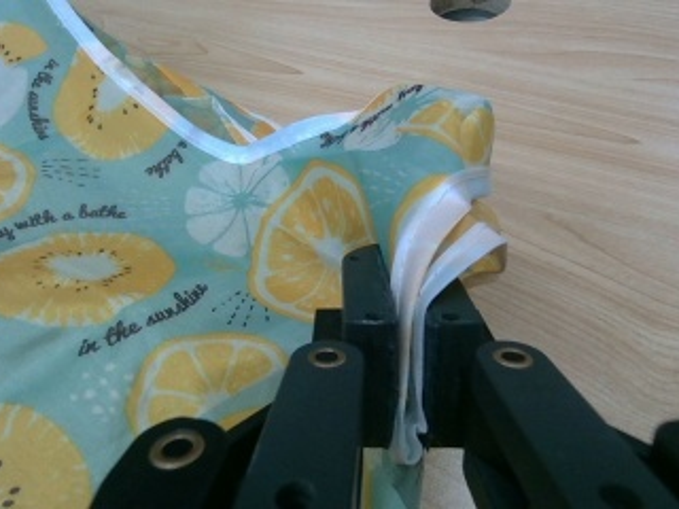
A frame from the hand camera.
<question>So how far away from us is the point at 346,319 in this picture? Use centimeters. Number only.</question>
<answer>7.6</answer>
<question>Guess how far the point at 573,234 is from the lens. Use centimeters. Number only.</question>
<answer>17.6</answer>
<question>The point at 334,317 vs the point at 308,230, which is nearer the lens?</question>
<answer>point at 334,317</answer>
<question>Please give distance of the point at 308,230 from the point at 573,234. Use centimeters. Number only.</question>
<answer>10.9</answer>
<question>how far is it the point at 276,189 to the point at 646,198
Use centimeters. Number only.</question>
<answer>14.8</answer>
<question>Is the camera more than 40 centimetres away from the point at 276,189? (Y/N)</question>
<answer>N.</answer>
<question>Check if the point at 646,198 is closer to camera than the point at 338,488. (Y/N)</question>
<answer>N.</answer>
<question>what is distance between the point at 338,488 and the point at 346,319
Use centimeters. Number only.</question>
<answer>3.2</answer>
